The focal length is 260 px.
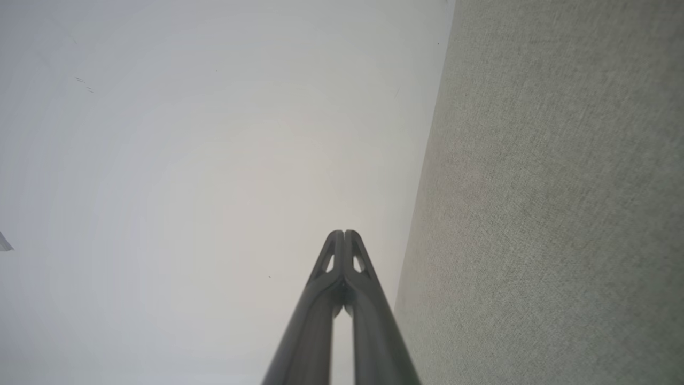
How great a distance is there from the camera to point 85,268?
0.600 meters

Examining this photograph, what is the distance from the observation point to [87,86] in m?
0.455

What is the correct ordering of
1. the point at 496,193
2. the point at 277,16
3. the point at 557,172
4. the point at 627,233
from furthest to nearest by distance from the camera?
the point at 277,16 > the point at 496,193 > the point at 557,172 > the point at 627,233

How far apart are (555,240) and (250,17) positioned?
1.716 feet

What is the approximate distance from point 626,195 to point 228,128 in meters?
0.542

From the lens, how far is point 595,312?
0.407 feet

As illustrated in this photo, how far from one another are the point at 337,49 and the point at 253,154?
0.258 metres

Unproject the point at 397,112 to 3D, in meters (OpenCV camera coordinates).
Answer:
(0.113, -0.160, 0.523)

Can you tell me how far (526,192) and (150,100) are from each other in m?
0.588

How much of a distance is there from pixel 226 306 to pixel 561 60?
781mm

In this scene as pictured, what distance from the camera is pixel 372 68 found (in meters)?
0.491

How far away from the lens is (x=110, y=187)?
1.751 ft

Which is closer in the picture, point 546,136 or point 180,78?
point 546,136

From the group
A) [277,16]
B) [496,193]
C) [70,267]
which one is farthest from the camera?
[70,267]

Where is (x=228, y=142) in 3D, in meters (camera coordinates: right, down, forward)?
(-0.222, -0.099, 0.522)

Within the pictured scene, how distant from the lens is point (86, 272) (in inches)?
23.87

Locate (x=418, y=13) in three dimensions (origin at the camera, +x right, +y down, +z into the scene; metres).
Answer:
(0.138, -0.316, 0.457)

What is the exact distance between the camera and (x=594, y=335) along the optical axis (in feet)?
0.408

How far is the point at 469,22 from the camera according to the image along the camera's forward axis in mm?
261

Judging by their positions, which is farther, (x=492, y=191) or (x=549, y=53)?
(x=492, y=191)

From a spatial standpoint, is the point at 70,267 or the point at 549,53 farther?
the point at 70,267

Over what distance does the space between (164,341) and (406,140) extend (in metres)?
0.831

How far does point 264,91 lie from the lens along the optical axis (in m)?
0.491
